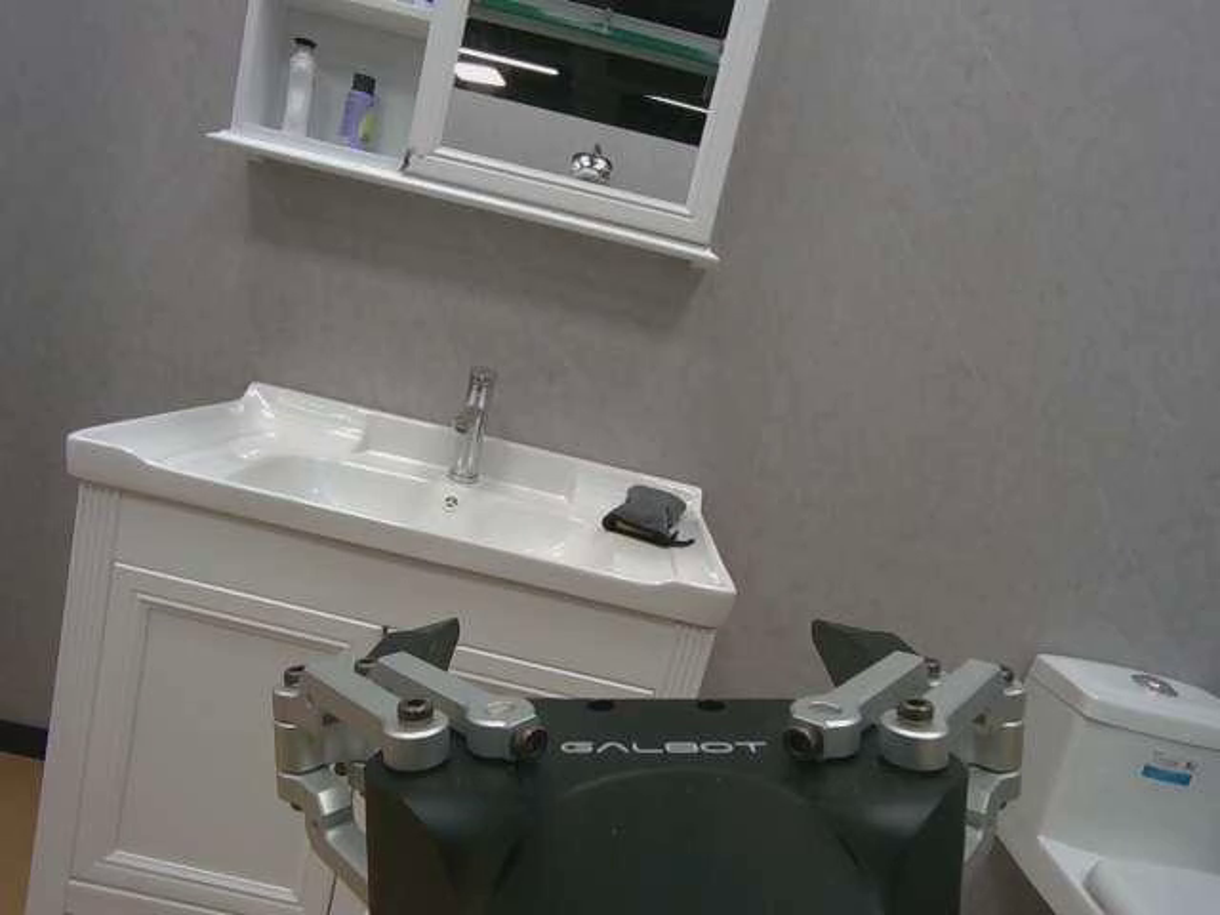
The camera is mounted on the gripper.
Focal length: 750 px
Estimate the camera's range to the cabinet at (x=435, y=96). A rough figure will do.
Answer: 111 centimetres.
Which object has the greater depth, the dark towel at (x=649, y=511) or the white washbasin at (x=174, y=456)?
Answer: The dark towel.
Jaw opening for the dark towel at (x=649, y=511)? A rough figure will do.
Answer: 12 centimetres.
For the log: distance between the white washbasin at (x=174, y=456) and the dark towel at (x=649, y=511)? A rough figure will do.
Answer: 67 centimetres.
